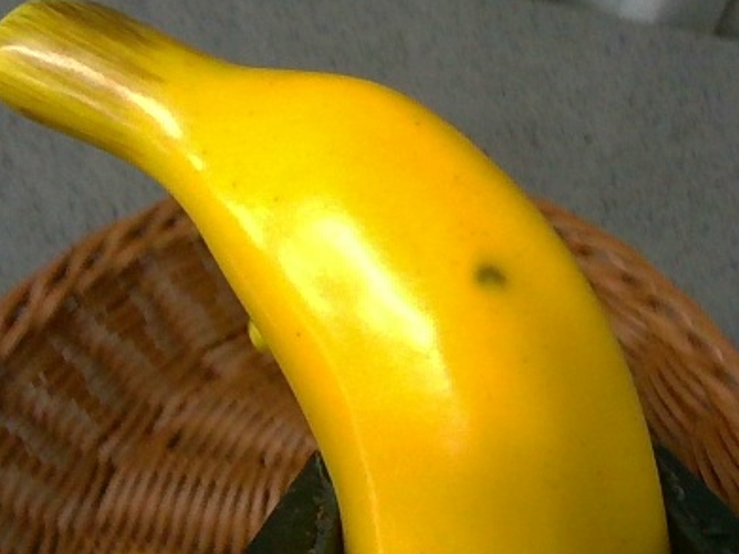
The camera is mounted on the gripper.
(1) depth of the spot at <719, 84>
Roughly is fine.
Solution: Depth: 0.36 meters.
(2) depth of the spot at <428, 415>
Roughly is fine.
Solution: Depth: 0.07 meters.
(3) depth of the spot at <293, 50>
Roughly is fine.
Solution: Depth: 0.38 meters.
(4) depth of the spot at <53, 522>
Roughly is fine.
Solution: Depth: 0.23 meters.
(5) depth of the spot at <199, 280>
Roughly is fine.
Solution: Depth: 0.25 meters.
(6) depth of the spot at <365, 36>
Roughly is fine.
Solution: Depth: 0.39 meters.
